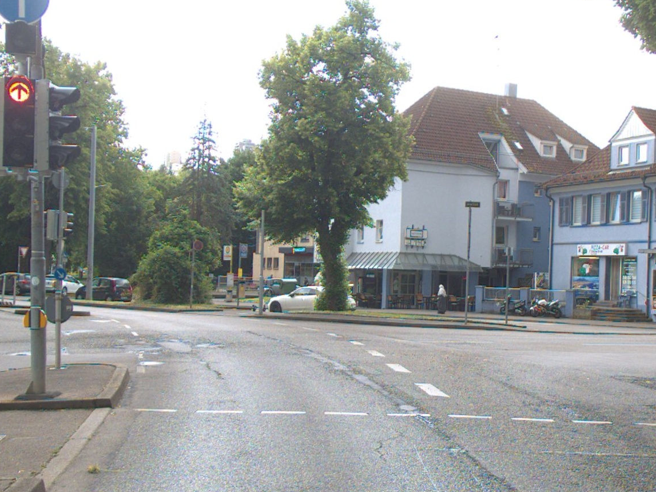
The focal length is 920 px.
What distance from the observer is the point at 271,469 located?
23.9 ft

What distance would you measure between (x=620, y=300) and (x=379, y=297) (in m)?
16.3

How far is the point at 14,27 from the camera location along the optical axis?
9.80m

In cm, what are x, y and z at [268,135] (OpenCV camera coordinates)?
(-246, -435, 3889)

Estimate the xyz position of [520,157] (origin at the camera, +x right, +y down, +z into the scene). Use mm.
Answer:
(12734, -5596, 60673)

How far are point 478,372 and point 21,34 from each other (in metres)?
9.04

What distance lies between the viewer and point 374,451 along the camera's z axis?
7987 millimetres

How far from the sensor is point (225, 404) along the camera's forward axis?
10.9 m

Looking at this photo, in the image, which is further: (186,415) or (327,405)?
(327,405)

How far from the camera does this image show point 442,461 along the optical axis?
7.60m

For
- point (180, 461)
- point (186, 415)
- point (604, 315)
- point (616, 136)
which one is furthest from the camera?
point (616, 136)

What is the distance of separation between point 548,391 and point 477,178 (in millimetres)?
45812

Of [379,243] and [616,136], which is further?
[379,243]

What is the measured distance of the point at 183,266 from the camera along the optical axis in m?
44.0

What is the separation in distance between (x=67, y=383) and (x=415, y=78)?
25656mm

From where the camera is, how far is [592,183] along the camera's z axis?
165ft

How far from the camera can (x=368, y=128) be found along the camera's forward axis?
33.9 m

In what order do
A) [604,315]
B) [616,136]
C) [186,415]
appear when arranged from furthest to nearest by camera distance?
[616,136]
[604,315]
[186,415]

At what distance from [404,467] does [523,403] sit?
179 inches

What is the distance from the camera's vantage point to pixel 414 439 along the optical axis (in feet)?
28.4

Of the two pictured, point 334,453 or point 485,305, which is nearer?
point 334,453

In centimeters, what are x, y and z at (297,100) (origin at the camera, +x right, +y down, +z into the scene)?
(-119, -555, 3737)

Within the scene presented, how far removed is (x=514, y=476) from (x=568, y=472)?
515 millimetres
